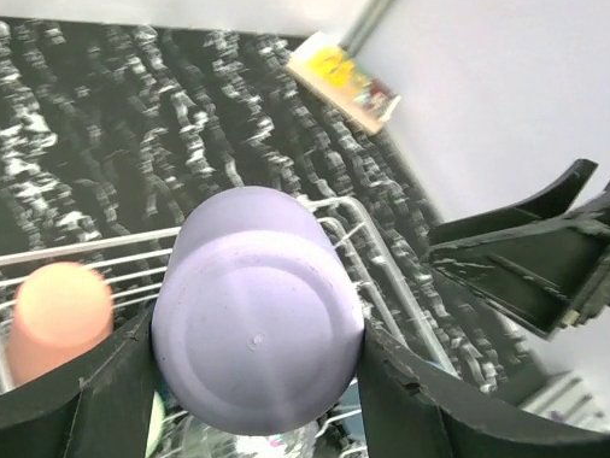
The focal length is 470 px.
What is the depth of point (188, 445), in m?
0.377
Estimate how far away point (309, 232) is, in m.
0.137
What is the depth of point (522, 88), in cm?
72.3
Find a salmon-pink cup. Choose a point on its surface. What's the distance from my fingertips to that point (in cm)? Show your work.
Where the fingertips would meet: at (260, 331), depth ≈ 14.9 cm
Salmon-pink cup: at (63, 311), depth ≈ 30.9 cm
Forward = object depth - fingertip depth = 30.9 - 14.9 = 16.0 cm
Right of the fingertips ≈ -13.2 cm
Down from the fingertips ≈ 0.8 cm
Total distance = √(forward² + right² + down²) = √(16.0² + (-13.2)² + 0.8²) = 20.8 cm
